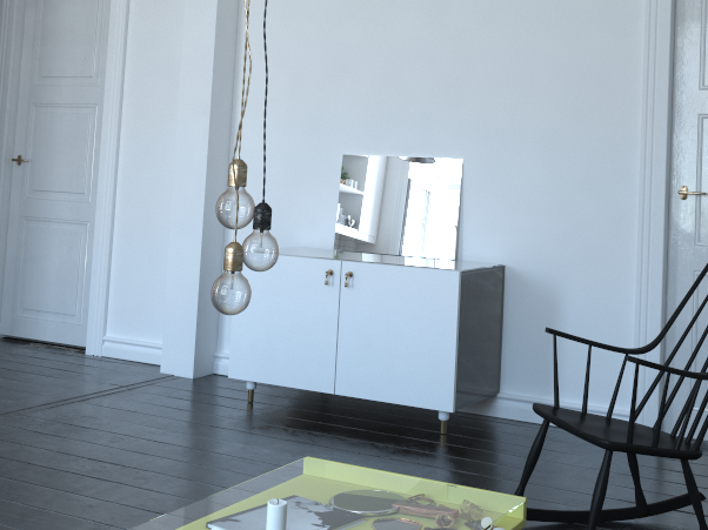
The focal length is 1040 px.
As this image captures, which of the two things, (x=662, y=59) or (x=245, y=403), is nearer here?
(x=662, y=59)

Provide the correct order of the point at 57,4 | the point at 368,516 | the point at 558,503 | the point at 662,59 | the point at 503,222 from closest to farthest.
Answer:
the point at 558,503 < the point at 662,59 < the point at 503,222 < the point at 57,4 < the point at 368,516

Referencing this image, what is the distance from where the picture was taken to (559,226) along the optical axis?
4.94 m

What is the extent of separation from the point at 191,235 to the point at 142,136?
80 cm

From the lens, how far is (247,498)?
284 inches

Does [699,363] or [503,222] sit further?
[503,222]

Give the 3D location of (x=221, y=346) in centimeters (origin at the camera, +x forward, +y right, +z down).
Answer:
(595, -73, 44)

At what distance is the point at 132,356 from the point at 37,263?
990mm

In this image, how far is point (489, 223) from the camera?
5.11m

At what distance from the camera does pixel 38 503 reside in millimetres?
3657

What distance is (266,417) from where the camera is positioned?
497cm

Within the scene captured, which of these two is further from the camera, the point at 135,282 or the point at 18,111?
the point at 18,111

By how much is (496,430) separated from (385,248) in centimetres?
108

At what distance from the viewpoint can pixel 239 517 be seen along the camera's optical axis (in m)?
7.46

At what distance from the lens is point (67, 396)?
5.24 metres

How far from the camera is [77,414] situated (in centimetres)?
491

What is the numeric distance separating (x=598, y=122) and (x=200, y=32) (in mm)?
2280

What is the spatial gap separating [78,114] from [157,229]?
0.98m

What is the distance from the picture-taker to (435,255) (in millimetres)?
5214

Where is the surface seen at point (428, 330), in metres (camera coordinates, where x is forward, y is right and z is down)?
(4.69, 0.33, 0.29)

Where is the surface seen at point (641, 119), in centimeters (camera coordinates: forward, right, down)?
(468, 133, -66)

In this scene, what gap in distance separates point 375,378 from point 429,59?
64.2 inches

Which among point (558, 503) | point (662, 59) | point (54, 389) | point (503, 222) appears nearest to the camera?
point (558, 503)
